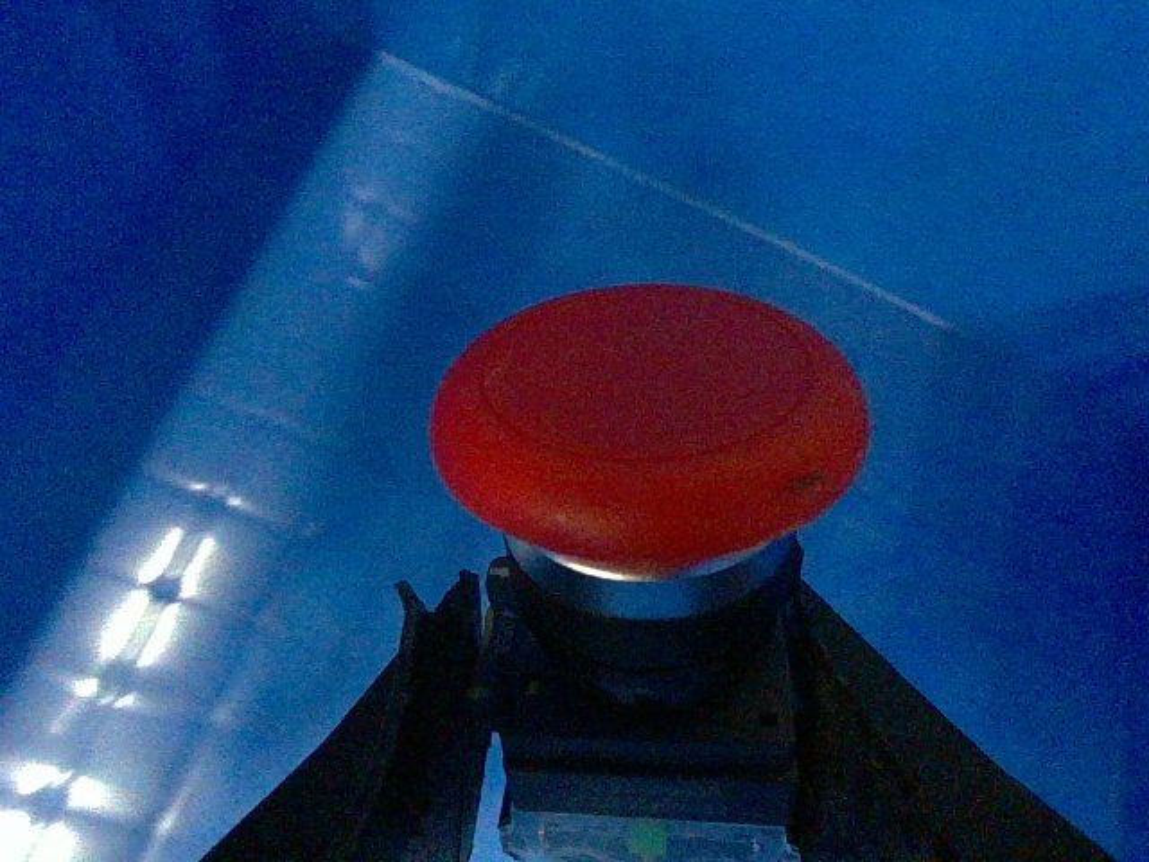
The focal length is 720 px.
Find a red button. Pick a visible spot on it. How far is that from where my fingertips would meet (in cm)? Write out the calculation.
Where the fingertips would meet: pixel (631, 600), depth ≈ 10.0 cm
Red button: pixel (649, 421), depth ≈ 6.5 cm
Ahead = object depth - fingertip depth = 6.5 - 10.0 = -3.5 cm
Right of the fingertips ≈ -0.1 cm
Down from the fingertips ≈ -2.4 cm
Distance = √(ahead² + right² + down²) = √((-3.5)² + (-0.1)² + (-2.4)²) = 4.2 cm
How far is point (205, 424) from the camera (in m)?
0.20
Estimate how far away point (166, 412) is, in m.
0.19
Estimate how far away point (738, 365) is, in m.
0.07
